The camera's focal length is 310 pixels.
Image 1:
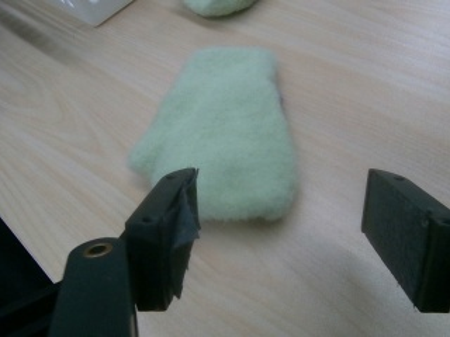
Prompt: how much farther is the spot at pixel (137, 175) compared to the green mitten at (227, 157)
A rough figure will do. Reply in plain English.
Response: About 24 millimeters.

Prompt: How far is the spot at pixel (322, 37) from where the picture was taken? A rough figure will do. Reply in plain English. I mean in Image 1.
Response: Estimated at 196 millimeters.

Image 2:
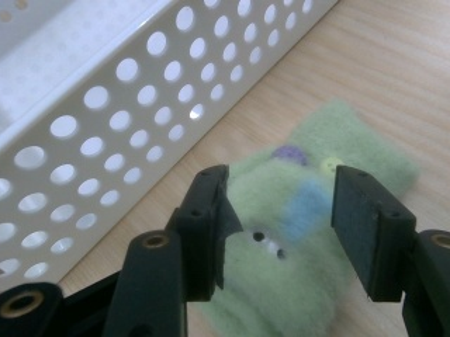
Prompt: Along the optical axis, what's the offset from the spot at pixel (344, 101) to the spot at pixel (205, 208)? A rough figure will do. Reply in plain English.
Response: Estimated -85 millimeters.

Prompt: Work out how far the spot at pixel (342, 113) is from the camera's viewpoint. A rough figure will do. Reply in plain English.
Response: About 157 millimeters from the camera.

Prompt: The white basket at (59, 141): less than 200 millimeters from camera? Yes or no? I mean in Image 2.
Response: yes

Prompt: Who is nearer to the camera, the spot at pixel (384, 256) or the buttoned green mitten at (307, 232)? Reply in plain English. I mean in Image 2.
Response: the spot at pixel (384, 256)

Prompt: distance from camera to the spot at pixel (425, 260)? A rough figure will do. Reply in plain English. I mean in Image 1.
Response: About 66 millimeters.

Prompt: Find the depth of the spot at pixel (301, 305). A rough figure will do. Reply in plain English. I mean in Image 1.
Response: Depth: 118 millimeters.

